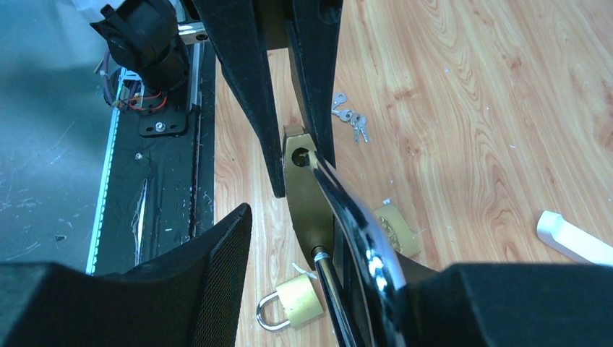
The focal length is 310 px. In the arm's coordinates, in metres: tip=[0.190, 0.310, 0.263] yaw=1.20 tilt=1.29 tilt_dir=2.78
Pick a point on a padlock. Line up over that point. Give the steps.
Padlock: at (296, 294)
Spot straight below the gripper: (291, 212)
Error right in the picture ≈ -0.003 m
Error up in the picture ≈ -0.025 m
Picture right, in the arm's axes = (cos(yaw), sin(yaw)) = (cos(1.20), sin(1.20)) = (0.362, 0.932)
Picture up, in the arm's axes = (-sin(yaw), cos(yaw)) = (-0.932, 0.362)
Move = error right × picture right + error up × picture up = -0.003 × (0.362, 0.932) + (-0.025) × (-0.932, 0.362) = (0.022, -0.012) m
Goal = tip + move = (0.190, 0.310) + (0.022, -0.012) = (0.212, 0.298) m
Length of the move = √(0.022² + (-0.012)²) = 0.025 m
Lined up already (within 0.02 m)? 0.025 ≥ 0.02, so no
